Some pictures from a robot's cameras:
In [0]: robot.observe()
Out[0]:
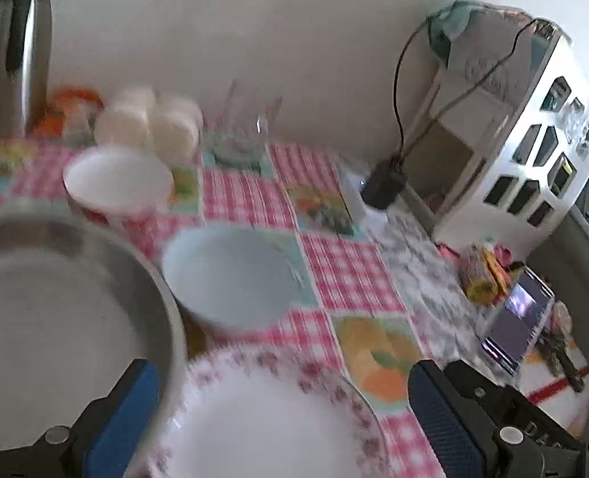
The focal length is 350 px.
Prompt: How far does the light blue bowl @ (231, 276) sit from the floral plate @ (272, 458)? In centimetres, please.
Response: Approximately 16.2 cm.

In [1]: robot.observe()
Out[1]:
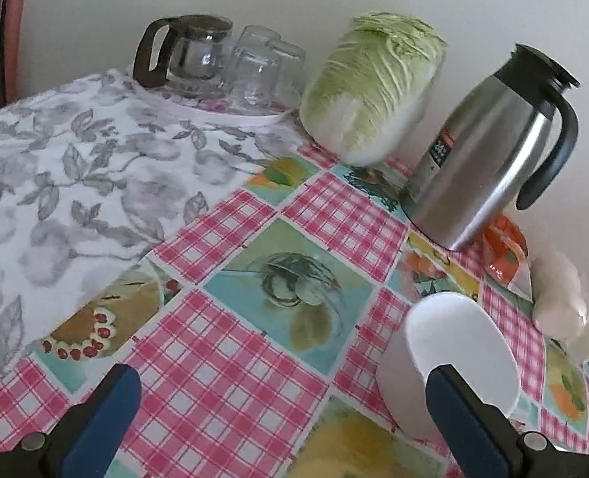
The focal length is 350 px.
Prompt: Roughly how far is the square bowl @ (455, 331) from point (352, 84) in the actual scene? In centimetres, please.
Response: Somewhere around 28.7 cm.

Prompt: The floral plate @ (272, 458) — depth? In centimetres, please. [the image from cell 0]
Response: Depth: 21.9 cm.

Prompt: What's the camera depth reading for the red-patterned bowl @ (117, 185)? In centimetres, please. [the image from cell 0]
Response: 33.7 cm.

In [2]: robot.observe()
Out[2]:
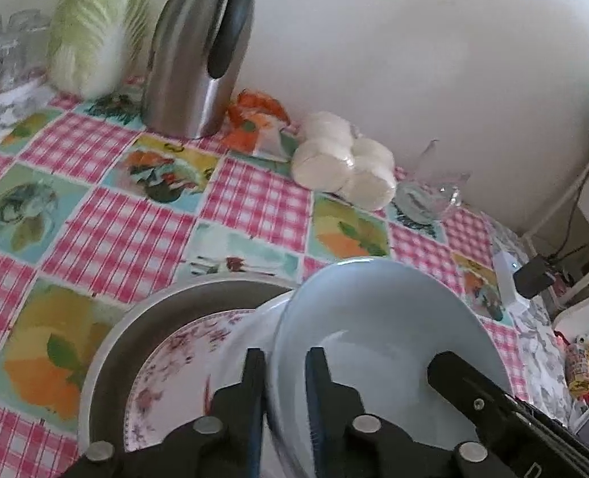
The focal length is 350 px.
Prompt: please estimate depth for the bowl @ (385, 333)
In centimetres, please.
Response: Close to 15.5 cm.

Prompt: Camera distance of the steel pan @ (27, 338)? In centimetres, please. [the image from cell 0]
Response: I'd say 18.7 cm.

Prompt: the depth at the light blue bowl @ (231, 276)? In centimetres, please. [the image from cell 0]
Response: The depth is 31.2 cm.

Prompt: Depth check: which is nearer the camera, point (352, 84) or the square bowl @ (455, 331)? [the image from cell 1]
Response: Looks like the square bowl @ (455, 331).

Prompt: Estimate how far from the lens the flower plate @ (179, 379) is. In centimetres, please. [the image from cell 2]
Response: Somewhere near 21.3 cm.

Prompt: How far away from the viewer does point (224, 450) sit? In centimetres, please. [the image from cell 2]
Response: 6.9 cm.

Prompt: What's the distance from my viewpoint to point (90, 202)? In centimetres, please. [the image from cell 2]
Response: It's 32.4 cm away.

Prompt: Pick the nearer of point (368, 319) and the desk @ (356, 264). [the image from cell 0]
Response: Point (368, 319) is the nearer one.

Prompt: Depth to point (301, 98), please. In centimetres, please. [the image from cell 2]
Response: 59.7 cm from the camera.

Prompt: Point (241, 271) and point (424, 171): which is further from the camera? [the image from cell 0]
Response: It would be point (424, 171).

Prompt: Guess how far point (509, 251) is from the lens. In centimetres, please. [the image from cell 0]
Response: Roughly 69.2 cm.

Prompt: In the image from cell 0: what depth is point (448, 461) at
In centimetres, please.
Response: Around 7.3 cm.

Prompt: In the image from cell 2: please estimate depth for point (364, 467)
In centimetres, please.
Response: 6.5 cm.

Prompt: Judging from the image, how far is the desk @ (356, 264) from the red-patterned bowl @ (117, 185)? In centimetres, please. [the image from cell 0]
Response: It comes to 30.7 cm.

